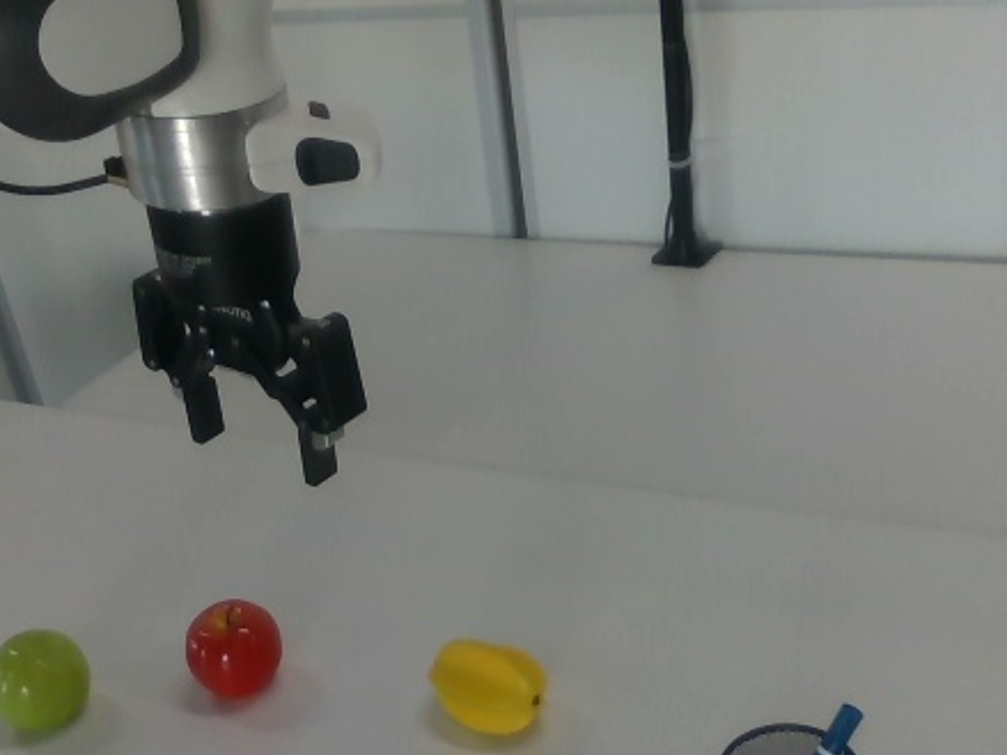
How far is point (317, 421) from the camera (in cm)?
77.1
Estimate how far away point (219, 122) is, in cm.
67.3
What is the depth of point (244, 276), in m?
0.726
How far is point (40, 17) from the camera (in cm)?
57.4
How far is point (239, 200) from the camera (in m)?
0.698
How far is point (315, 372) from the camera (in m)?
0.743
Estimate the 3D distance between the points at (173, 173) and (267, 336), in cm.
10.4
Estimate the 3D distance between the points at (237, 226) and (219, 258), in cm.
2.0
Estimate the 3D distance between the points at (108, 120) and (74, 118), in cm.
2.2
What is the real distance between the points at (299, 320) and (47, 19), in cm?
21.4
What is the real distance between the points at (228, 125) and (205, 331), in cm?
13.1
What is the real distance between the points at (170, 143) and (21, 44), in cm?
10.8
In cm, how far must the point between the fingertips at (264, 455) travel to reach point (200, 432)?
4.5
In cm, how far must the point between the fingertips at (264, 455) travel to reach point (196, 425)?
4.7
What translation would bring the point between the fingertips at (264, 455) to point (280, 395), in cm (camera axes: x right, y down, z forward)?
1.9, -2.9, -6.4
